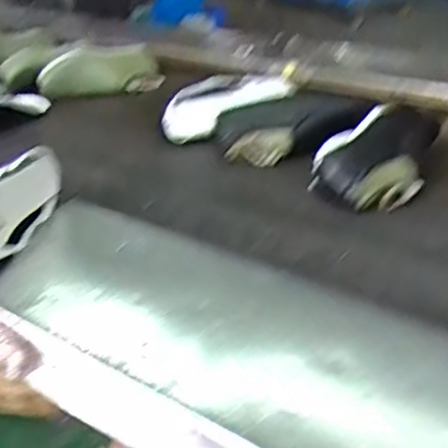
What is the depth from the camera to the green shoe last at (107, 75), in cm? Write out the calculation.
Opposite edges: (36, 78), (159, 68)
Real size across the view ≈ 26.4 cm
Size in the image = √((159 − 36)² + (78 − 68)²) = 123 px
Focal length ≈ 610 px
Depth = focal length × real size ÷ size in the image = 610 × 26.4 ÷ 123 = 130.9 cm
